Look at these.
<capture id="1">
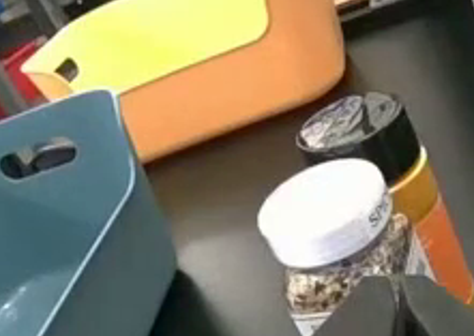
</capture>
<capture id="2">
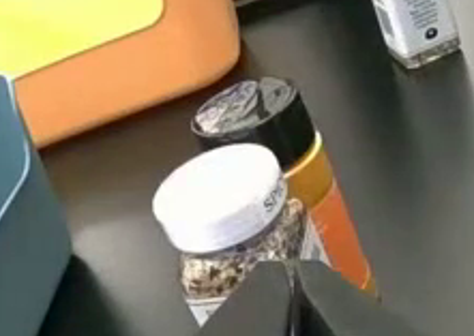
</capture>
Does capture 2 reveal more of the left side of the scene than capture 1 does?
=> no
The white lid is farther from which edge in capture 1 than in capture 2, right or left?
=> left
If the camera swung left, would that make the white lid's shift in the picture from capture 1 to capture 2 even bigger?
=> no
